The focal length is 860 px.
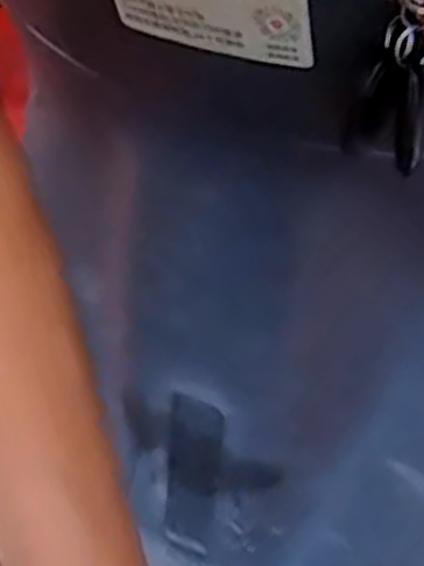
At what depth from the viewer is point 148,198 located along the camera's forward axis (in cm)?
48.3

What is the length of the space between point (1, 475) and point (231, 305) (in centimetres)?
22.6

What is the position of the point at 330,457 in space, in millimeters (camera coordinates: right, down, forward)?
(68, 98, 507)

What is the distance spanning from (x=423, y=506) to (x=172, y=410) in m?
0.167

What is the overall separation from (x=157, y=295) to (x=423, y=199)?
161 mm

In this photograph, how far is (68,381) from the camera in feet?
0.936

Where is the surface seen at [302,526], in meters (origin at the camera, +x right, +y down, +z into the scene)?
(0.057, 0.152, 0.566)

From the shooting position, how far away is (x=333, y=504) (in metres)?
0.560

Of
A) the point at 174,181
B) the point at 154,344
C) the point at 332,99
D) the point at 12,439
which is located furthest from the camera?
the point at 154,344

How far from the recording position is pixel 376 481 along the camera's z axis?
0.555 meters

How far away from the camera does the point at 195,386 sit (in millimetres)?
522

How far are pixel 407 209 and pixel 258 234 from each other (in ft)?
0.290

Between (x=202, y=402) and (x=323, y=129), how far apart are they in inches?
7.88

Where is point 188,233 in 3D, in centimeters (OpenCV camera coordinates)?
(-1.3, -2.8, 47.9)

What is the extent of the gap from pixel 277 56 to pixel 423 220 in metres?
0.168

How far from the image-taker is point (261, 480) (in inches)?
21.53

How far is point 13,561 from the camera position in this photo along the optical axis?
0.278 metres

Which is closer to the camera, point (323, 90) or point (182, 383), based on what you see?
point (323, 90)

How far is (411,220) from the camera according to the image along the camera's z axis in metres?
0.484

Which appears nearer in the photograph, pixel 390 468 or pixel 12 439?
pixel 12 439

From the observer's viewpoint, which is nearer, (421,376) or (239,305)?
(239,305)

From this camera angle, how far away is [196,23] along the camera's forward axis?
0.362 m

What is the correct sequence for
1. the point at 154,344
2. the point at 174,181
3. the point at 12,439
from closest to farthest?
the point at 12,439, the point at 174,181, the point at 154,344
